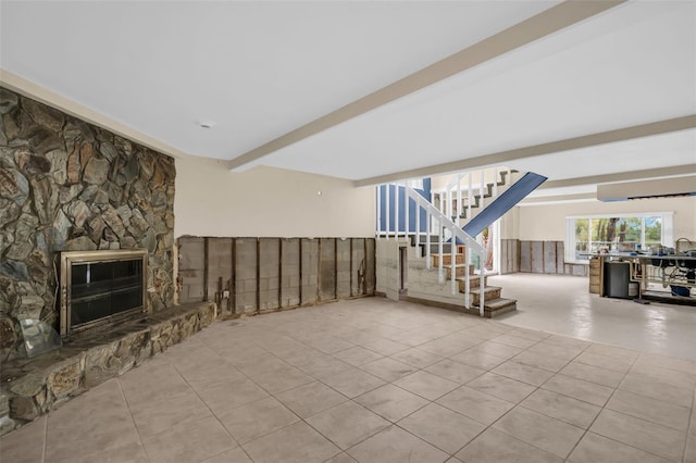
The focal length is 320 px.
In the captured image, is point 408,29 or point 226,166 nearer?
point 408,29

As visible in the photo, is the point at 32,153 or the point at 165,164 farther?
the point at 165,164

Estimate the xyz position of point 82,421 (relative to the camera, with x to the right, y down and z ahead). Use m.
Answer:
(-1.89, 1.35, 2.30)

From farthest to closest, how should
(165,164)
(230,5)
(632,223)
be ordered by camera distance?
(632,223) → (165,164) → (230,5)

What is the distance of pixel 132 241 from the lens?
3.85 meters

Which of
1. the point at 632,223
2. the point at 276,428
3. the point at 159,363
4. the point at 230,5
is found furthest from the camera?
the point at 632,223

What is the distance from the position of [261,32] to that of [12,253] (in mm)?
2666

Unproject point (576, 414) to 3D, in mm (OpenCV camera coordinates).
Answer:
(1692, 1355, 2393)

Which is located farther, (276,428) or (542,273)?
(542,273)

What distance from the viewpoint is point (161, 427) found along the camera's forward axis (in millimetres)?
2229

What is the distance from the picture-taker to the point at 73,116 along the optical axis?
311cm

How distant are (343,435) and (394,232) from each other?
543 centimetres

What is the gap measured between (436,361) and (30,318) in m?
3.72

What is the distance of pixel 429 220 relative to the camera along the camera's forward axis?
6.15 metres

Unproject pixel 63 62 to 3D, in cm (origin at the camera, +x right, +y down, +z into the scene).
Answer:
(-202, -120, 229)

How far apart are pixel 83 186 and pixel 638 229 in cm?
1343

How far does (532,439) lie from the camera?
211cm

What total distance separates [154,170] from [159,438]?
3.29 metres

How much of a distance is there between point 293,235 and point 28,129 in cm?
369

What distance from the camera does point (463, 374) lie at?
310 centimetres

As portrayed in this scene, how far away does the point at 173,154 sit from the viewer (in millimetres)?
4410

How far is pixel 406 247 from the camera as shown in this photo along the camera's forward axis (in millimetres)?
6926

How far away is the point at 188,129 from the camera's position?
370 cm
